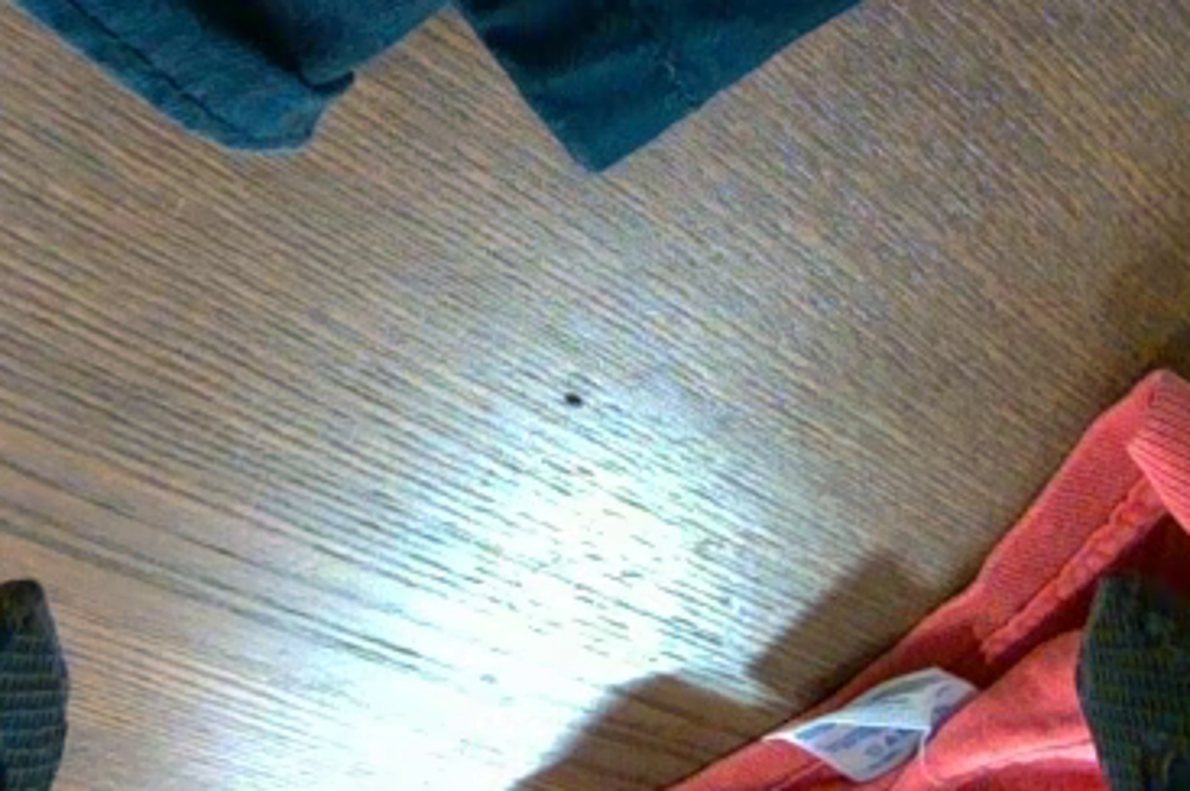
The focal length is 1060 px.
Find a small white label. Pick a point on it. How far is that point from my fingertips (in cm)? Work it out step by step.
Where the fingertips would meet: pixel (569, 634), depth ≈ 9.5 cm
Small white label: pixel (870, 734), depth ≈ 20.3 cm
Forward = object depth − fingertip depth = 20.3 − 9.5 = 10.8 cm
Right of the fingertips ≈ 5.7 cm
Down from the fingertips ≈ 5.8 cm
Distance = √(forward² + right² + down²) = √(10.8² + 5.7² + 5.8²) = 13.5 cm
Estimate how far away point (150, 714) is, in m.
0.185
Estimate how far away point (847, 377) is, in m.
0.168
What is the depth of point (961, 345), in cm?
16.8
